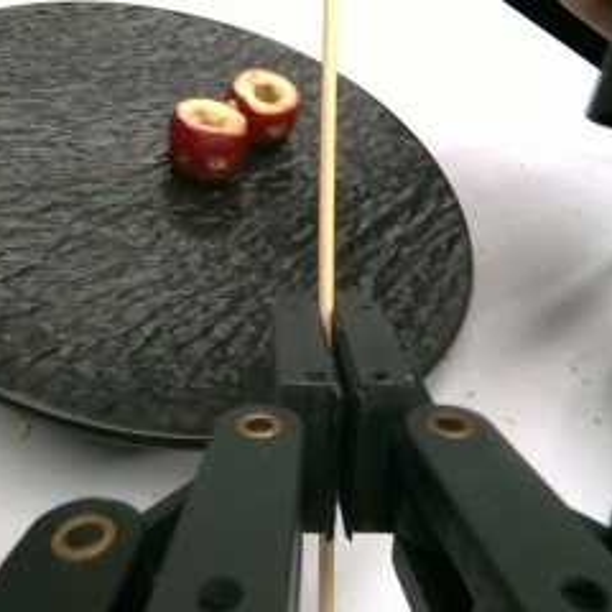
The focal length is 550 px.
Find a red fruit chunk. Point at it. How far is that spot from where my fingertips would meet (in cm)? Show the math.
Where the fingertips would meet: at (315, 337), depth ≈ 11.2 cm
Red fruit chunk: at (207, 126), depth ≈ 19.2 cm
Ahead = object depth - fingertip depth = 19.2 - 11.2 = 8.0 cm
Right of the fingertips ≈ -3.0 cm
Down from the fingertips ≈ -6.9 cm
Distance = √(ahead² + right² + down²) = √(8.0² + (-3.0)² + (-6.9)²) = 11.0 cm
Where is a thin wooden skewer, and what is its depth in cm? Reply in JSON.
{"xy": [327, 320], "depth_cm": 9.9}
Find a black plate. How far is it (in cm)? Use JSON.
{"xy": [80, 274], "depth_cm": 15.8}
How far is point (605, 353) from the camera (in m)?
0.218
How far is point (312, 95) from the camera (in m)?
0.245
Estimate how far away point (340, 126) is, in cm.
23.7
